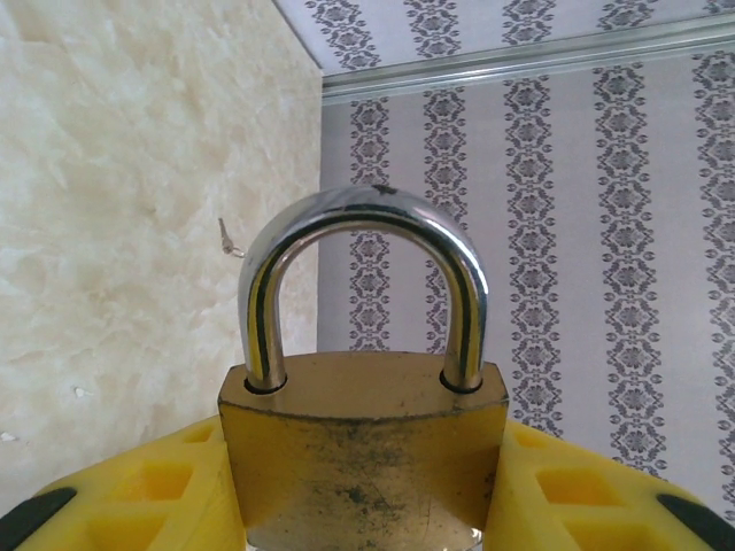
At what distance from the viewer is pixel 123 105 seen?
0.355 metres

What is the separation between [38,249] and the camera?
0.935 feet

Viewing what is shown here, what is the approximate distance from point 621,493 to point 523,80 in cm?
79.8

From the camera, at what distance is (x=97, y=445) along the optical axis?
1.061ft

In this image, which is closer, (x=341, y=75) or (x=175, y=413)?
(x=175, y=413)

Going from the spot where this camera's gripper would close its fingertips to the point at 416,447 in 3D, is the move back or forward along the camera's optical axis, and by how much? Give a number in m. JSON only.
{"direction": "back", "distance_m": 0.022}

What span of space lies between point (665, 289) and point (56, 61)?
2.483 ft

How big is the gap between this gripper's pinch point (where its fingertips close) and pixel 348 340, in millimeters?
692

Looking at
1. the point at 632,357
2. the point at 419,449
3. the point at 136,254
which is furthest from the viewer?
the point at 632,357

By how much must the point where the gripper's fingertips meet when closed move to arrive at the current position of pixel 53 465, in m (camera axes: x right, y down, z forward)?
(-0.200, 0.087, 0.197)

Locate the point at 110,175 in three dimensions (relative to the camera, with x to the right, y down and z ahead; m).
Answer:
(-0.190, -0.080, 0.342)

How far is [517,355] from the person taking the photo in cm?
70.4

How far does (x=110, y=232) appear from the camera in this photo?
34.1 cm

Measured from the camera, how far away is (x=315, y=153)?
0.749 meters

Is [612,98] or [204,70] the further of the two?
[612,98]

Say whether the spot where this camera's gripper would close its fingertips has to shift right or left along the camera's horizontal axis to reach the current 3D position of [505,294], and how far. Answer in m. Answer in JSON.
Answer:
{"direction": "right", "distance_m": 0.231}

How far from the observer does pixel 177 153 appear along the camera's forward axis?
41.6 cm

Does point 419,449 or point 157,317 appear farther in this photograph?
point 157,317

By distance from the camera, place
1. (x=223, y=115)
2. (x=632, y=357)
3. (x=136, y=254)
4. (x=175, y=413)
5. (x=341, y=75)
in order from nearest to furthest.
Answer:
(x=136, y=254)
(x=175, y=413)
(x=223, y=115)
(x=632, y=357)
(x=341, y=75)

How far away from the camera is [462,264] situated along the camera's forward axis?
0.225 ft

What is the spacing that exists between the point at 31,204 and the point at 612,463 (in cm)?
33.3

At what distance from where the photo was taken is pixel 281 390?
0.077 m

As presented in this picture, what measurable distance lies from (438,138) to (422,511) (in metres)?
0.763

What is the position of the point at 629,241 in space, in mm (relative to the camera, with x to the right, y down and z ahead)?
(405, -57, 673)

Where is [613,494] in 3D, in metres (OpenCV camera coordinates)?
(0.038, 0.032, 0.066)

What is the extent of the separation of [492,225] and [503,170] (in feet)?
0.305

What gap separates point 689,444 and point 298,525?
2.460 feet
